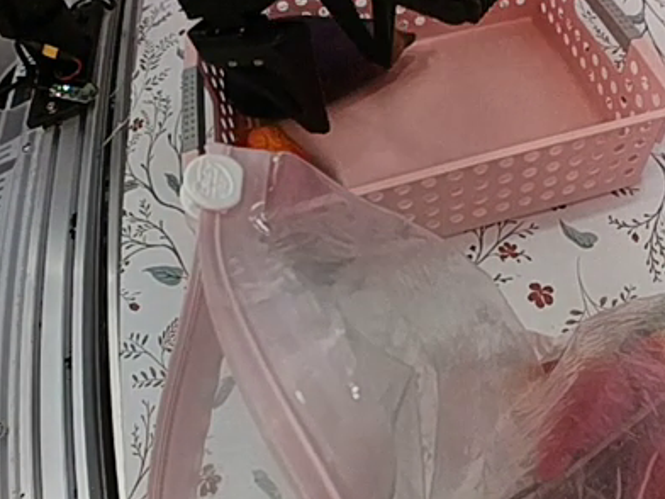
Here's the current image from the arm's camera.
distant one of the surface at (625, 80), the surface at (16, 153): The surface at (16, 153).
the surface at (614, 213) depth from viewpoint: 34.8 centimeters.
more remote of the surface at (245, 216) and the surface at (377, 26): The surface at (377, 26).
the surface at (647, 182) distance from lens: 35.4 centimeters.
